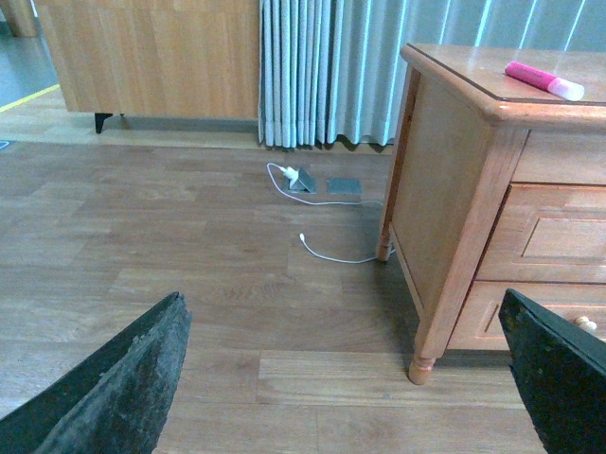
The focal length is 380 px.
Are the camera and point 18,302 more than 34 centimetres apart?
yes
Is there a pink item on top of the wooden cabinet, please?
Yes, there is.
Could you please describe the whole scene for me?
The view shows a room with a greyish-brown wood-look floor, with a wooden cabinet with drawers on the right and a pink and white cylindrical item on top of it. Pale blue curtains hang at the back beside another wooden piece of furniture, and white cords lie on the floor. Two dark gripper fingers show at the lower corners.
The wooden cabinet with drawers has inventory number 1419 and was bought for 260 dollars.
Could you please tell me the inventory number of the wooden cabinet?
It is 1419.
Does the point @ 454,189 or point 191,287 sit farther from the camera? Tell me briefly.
Point 191,287 is the more distant one.
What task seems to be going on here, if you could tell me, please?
The gripper appears to be open and empty near a wooden cabinet, but the exact task isn't clear.
